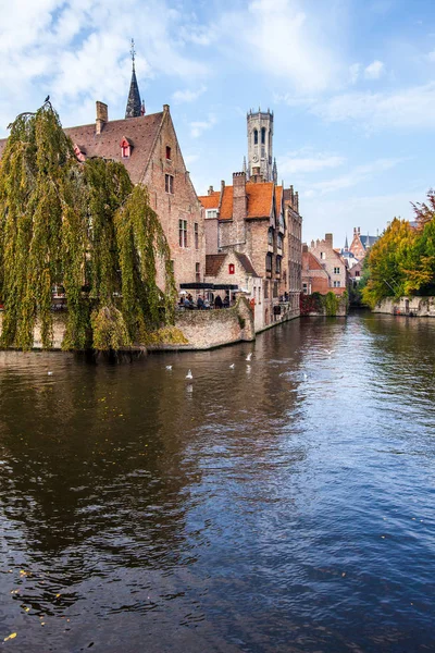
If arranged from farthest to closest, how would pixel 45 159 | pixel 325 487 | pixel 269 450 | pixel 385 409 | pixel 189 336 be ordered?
pixel 189 336 > pixel 45 159 > pixel 385 409 > pixel 269 450 > pixel 325 487

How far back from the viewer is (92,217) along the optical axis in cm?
2502

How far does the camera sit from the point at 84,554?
8.05 metres

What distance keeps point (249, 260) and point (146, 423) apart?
1334 inches

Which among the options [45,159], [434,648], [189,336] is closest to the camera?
[434,648]

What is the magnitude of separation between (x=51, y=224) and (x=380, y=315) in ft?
187

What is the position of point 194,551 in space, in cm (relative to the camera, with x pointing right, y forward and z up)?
(-36, 816, -350)

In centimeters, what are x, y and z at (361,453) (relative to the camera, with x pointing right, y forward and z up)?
(349, 1266, -307)

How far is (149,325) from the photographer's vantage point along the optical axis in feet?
92.0

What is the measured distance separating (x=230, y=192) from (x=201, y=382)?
33.9 meters

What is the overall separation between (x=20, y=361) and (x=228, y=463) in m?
18.0

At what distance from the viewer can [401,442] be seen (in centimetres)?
1352

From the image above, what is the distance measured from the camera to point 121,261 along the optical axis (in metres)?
25.1

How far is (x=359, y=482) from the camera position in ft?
35.5

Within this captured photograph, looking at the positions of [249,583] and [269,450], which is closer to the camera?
[249,583]

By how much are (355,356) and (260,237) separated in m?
21.6

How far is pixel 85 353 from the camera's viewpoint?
96.1 ft

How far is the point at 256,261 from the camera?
48188 millimetres

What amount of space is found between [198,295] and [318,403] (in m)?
23.7

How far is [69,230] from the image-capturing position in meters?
23.6

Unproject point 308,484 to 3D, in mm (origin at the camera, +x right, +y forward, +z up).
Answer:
(1854, 10688, -3231)

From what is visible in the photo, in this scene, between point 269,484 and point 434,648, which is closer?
point 434,648

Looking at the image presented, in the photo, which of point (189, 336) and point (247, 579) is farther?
point (189, 336)
